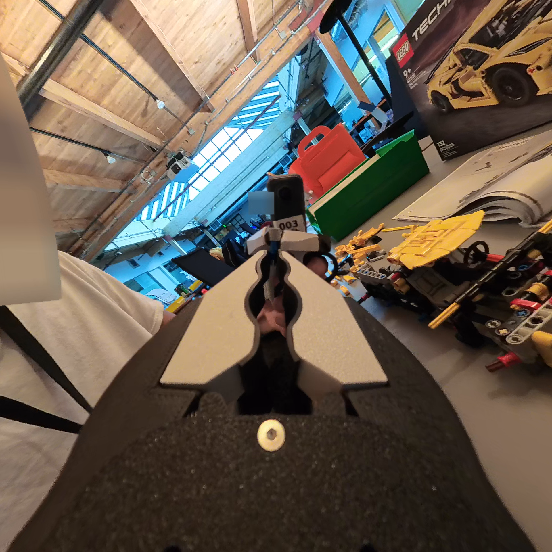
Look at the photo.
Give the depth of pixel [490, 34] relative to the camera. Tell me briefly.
0.336 meters, roughly.

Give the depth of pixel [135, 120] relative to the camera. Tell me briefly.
3.775 meters, roughly.

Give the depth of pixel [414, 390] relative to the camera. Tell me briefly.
0.062 meters, roughly.

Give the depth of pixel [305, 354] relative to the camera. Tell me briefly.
0.072 meters, roughly.

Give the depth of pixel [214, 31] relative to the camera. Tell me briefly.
3.434 meters, roughly.

